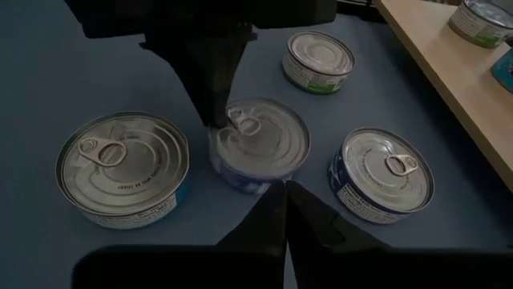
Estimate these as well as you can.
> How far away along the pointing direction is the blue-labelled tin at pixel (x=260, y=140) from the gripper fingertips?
0.112 metres
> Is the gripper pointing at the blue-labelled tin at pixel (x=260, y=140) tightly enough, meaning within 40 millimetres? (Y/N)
Y
